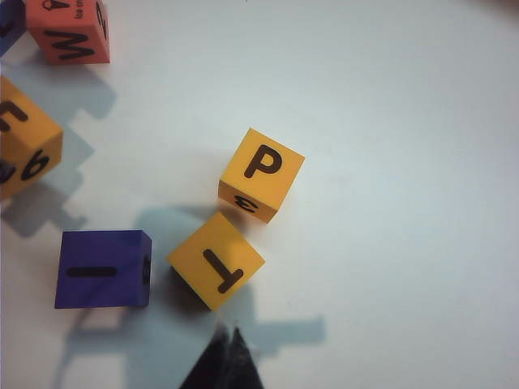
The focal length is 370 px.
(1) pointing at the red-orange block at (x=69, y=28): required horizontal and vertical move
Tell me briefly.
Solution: Move the gripper 15.0 cm left and 4.0 cm up.
